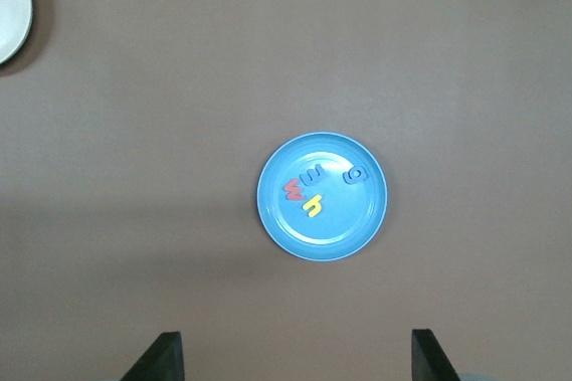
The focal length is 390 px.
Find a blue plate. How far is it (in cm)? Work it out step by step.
Pixel: (323, 185)
Endpoints: (257, 196), (386, 196)
Apparent size = 386 - 257 = 129 px
Physical size ≈ 19.6 cm
Distance from the camera = focal length * physical size / apparent size = 390 * 19.6 / 129 = 59.3 cm
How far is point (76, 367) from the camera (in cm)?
62.2
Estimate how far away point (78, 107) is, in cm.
58.2
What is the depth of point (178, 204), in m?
0.603
